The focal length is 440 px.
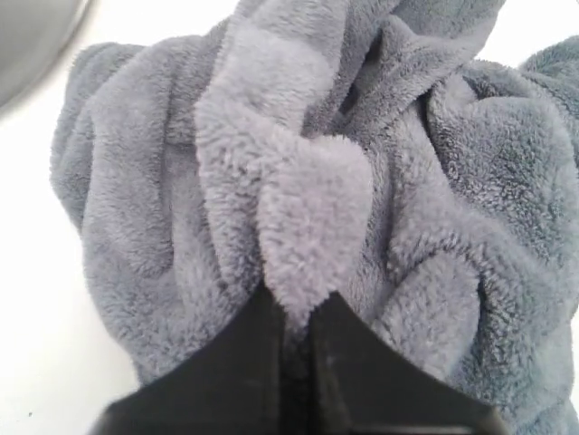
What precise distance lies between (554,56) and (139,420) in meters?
0.245

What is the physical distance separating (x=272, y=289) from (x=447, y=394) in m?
0.047

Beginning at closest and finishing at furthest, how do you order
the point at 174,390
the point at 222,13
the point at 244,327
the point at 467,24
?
1. the point at 174,390
2. the point at 244,327
3. the point at 467,24
4. the point at 222,13

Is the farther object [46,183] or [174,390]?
[46,183]

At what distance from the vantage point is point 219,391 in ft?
0.198

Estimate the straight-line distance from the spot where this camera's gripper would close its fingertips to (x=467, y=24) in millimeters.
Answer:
189

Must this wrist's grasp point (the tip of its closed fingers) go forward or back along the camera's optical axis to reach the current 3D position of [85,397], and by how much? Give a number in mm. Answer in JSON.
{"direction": "forward", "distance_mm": 146}

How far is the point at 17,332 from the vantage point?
27.3 centimetres

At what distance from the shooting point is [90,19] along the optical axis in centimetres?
26.6

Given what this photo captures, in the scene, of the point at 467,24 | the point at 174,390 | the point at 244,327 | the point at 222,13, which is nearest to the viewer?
the point at 174,390

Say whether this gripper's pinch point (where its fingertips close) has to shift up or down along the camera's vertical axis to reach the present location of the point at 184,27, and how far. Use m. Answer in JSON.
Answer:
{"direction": "up", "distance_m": 0.133}

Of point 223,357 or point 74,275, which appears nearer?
point 223,357

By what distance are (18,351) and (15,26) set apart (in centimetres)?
19.5

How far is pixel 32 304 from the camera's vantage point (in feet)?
0.892

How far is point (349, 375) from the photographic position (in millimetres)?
66

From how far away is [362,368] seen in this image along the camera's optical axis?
0.069 metres

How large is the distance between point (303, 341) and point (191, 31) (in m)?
0.215

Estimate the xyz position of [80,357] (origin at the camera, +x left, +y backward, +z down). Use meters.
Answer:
(0.124, -0.267, 0.093)

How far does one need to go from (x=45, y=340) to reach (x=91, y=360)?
1.25 inches

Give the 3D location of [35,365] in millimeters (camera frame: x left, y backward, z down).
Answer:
(153, -271, 100)

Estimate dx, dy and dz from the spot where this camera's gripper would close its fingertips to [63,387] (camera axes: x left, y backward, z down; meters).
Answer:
(0.136, -0.148, 0.078)

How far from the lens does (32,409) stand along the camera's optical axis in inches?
10.68

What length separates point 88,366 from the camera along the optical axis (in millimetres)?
266

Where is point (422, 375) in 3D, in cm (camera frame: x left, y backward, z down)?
(-2.0, -6.8, 2.6)

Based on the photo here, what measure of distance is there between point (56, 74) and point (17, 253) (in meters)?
0.110

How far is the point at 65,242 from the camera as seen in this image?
0.269 m
